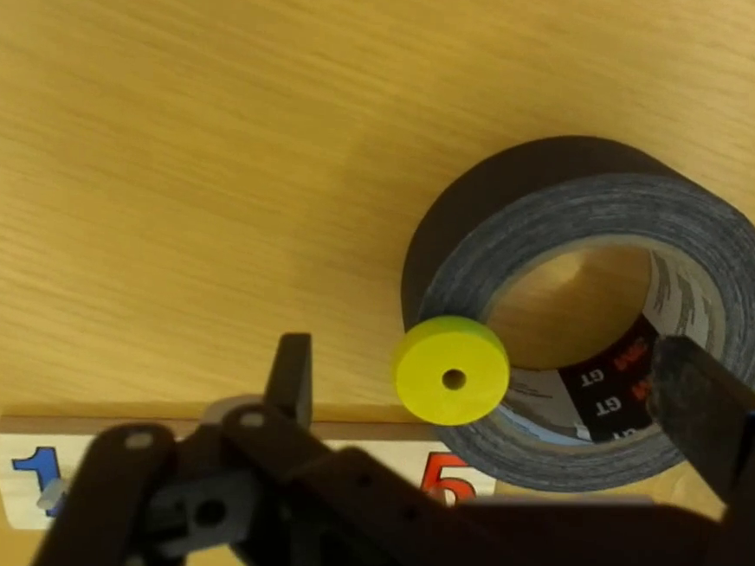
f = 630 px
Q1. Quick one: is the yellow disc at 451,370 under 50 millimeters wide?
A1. yes

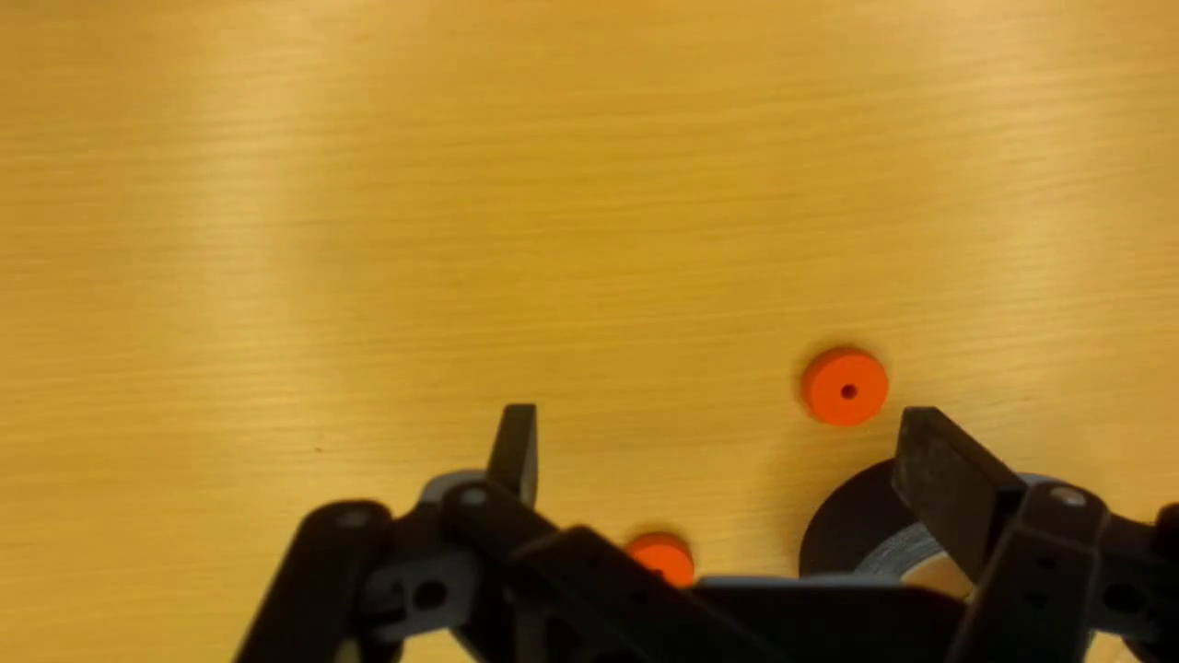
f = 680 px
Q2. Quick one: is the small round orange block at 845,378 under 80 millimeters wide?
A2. yes

